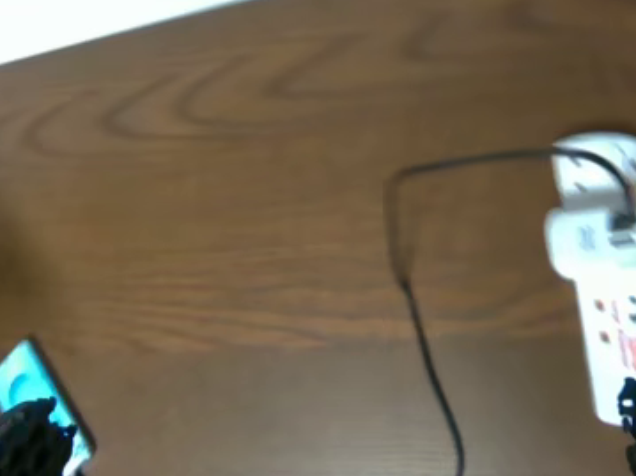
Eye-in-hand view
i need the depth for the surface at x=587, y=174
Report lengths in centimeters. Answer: That's 42.1 cm.
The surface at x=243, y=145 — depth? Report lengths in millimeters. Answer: The depth is 560 mm.
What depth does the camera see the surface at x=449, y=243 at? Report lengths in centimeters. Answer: The camera is 47.8 cm from the surface at x=449, y=243.
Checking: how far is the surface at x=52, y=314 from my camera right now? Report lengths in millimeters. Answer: About 607 mm.
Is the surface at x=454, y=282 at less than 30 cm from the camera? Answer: No
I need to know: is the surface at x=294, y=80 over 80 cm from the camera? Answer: No
